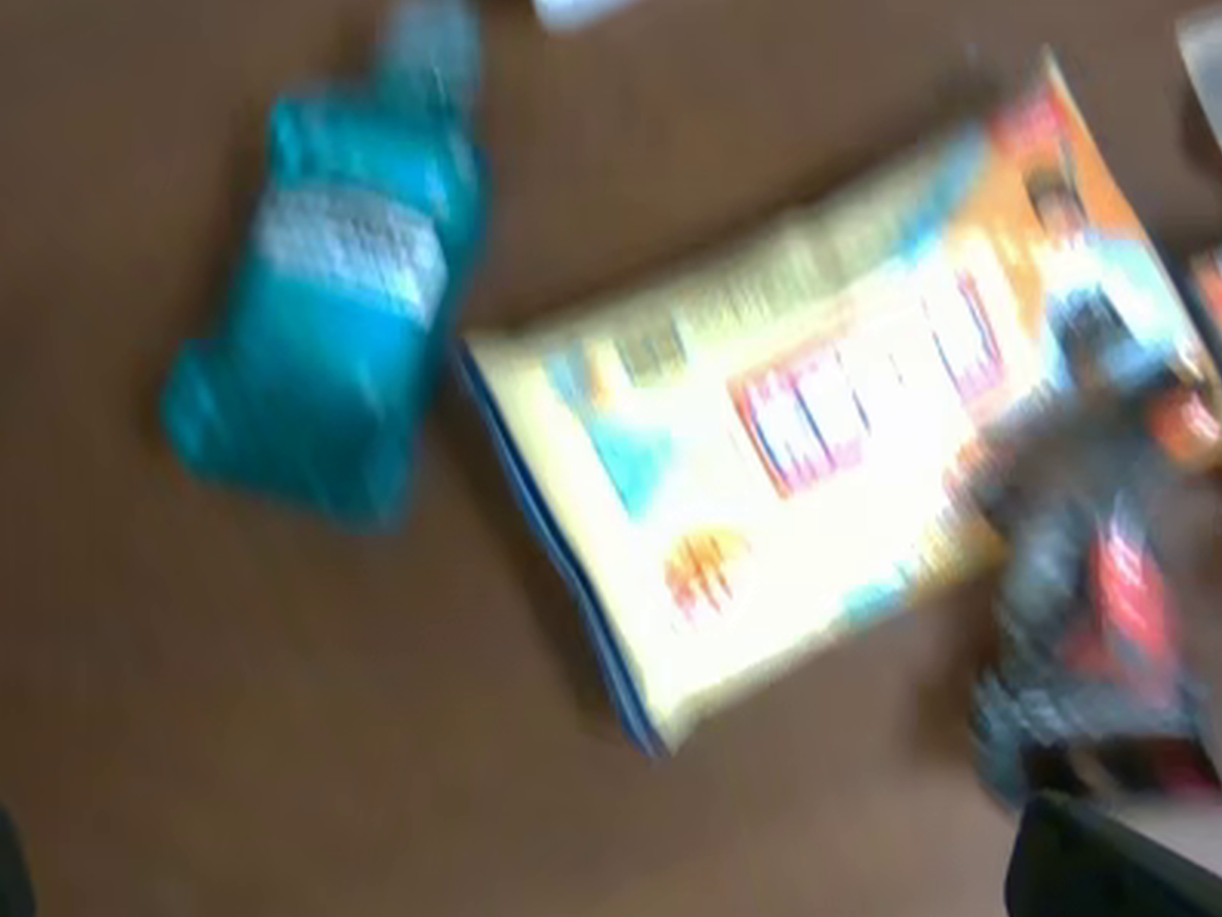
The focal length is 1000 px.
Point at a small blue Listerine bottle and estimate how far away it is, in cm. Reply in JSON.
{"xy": [300, 392], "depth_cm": 33.0}
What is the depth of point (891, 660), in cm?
33.0
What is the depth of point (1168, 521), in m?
0.33
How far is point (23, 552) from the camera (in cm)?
36.2
